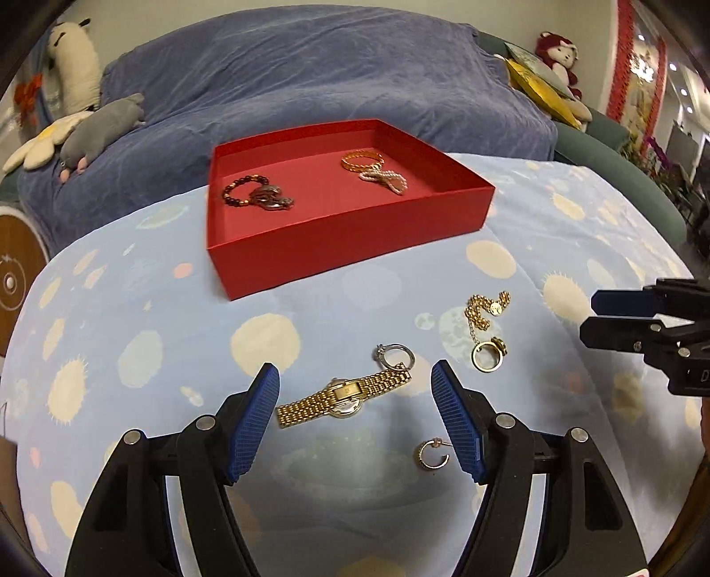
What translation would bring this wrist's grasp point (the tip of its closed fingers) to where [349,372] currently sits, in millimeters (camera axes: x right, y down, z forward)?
(-4, 8, 25)

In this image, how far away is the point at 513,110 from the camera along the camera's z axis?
820 millimetres

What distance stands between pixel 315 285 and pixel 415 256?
8.4cm

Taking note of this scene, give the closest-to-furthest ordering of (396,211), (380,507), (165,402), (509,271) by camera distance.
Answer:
1. (380,507)
2. (165,402)
3. (396,211)
4. (509,271)

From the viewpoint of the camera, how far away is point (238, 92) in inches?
29.94

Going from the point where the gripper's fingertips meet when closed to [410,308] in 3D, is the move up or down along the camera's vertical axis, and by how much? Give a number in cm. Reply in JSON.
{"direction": "up", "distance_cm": 2.8}

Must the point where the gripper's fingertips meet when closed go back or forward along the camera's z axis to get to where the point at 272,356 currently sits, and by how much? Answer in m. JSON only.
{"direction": "forward", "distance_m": 0.029}

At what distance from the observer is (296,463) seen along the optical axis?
0.394 feet

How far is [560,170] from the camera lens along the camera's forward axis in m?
0.420

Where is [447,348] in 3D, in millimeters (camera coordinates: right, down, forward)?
(57, 32, 166)

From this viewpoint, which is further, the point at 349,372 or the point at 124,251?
the point at 124,251

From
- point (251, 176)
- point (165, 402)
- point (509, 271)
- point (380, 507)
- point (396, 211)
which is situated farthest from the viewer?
point (251, 176)

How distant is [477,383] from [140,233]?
0.368 metres

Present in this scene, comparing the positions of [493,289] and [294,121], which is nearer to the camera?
[493,289]

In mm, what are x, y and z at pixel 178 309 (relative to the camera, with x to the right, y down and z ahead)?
(-136, 8, 179)

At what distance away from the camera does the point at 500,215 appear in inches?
10.58

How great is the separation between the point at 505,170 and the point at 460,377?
0.366 m

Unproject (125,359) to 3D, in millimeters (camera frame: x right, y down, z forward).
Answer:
(-172, 45, 147)

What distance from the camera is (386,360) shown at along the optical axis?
161 mm

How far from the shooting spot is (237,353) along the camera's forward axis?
159 millimetres

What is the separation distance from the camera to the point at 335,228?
178 millimetres

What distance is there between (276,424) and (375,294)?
0.109 meters

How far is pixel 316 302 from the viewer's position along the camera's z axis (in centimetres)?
18.7

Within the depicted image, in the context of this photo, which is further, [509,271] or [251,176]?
[251,176]

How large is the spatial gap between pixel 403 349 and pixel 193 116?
1002 millimetres

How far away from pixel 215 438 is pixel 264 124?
79.2 cm

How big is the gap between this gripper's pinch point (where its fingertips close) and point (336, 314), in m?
0.058
